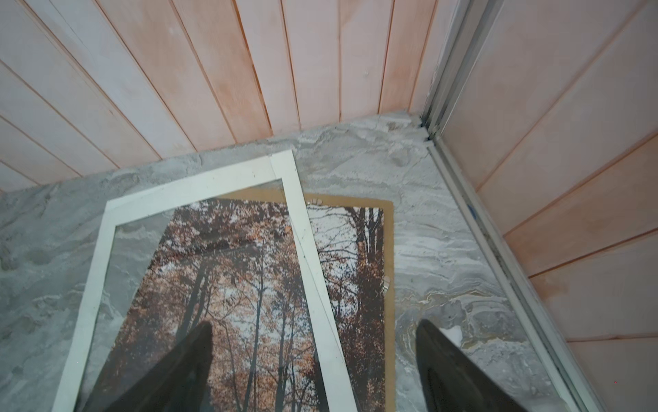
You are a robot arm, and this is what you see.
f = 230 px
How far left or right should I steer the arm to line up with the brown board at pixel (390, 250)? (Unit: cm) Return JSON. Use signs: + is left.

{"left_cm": -9.6}

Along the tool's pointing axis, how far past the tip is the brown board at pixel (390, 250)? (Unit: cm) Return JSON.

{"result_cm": 16.2}

